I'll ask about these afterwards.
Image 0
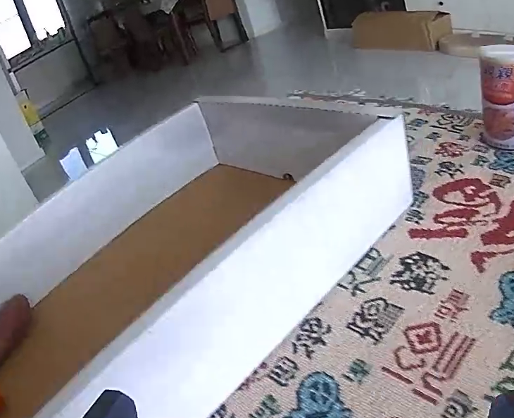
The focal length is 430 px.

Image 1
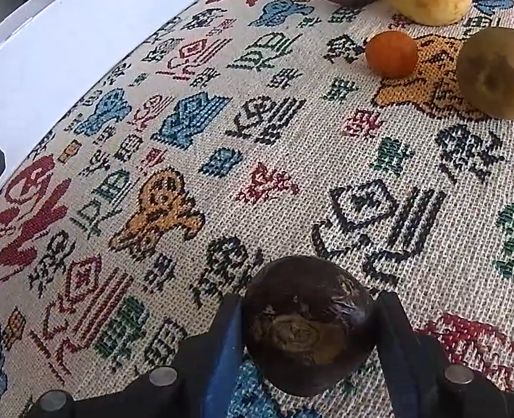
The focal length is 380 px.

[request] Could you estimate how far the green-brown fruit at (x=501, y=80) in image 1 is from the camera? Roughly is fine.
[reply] It's roughly 0.14 m from the lens.
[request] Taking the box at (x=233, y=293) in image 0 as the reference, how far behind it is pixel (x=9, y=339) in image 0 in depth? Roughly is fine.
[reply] Pixel (x=9, y=339) in image 0 sits 0.12 m further back.
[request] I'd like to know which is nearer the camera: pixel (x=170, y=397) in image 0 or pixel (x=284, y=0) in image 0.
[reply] It looks like pixel (x=170, y=397) in image 0 is nearer.
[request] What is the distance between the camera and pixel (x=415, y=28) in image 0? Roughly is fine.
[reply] Pixel (x=415, y=28) in image 0 sits about 2.46 m away.
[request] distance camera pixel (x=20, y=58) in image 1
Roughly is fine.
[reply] Roughly 0.27 m.
